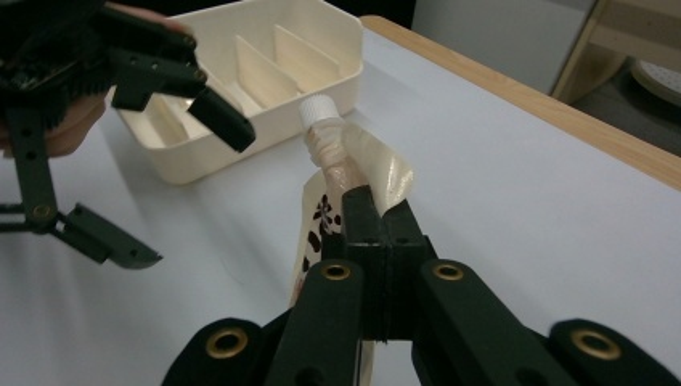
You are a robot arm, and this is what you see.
> distance from camera to the crumpled pouch at pixel (384, 171) (centimeters)? Roughly is fine.
11 centimetres
> Depth order question: does point (437, 362) come after point (114, 267) going away from the camera?
No
> Which has the larger depth value, point (590, 90) or point (79, 163)?
Point (590, 90)
> How much further from the lens than point (129, 58) is point (527, 53) (centimeters)? Roughly is fine.
108 centimetres
> How far from the camera would you say point (310, 147) is (centimeters)? Roughly is fine.
15 centimetres
> What distance is there between point (310, 147) and the crumpled pouch at pixel (384, 171) (centimeters)? Roughly is fine.
5 centimetres
